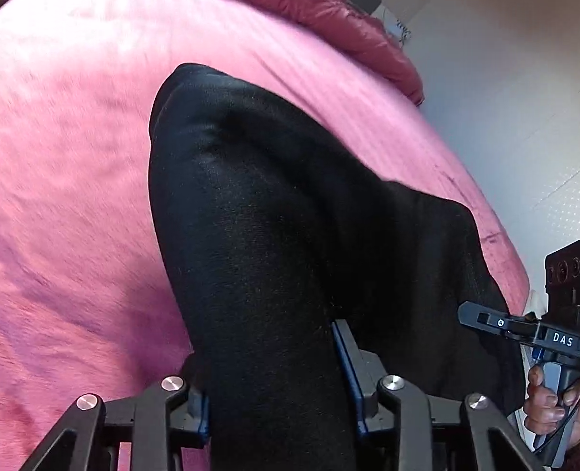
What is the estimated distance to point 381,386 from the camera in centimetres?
7.7

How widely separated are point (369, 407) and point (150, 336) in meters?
0.124

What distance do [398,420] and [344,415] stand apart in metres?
0.020

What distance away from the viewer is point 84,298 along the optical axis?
0.428ft

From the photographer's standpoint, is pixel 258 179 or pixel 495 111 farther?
pixel 495 111

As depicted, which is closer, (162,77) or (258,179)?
(258,179)

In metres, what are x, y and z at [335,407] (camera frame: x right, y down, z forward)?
(0.014, 0.052, 0.077)

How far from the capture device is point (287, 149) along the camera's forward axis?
5.47 inches

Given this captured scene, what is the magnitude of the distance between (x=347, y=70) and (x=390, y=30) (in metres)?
1.641

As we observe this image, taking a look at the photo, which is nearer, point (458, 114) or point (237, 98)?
point (237, 98)

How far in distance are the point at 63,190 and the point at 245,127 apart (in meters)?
0.130

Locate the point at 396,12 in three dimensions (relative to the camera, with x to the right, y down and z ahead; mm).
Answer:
(887, -1846, 1786)

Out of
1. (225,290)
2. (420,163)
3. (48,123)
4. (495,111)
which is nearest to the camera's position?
(225,290)

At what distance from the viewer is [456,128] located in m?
1.731

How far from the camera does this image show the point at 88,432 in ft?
0.157

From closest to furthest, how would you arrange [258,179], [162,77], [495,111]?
[258,179], [162,77], [495,111]

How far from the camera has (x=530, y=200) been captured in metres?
1.362

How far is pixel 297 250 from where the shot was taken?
11.6cm

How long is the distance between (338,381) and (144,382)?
106 mm

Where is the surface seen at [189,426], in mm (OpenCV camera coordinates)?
(-27, 52, 65)

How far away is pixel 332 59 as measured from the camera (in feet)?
2.666

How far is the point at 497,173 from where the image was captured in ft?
5.000

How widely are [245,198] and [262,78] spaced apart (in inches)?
14.96
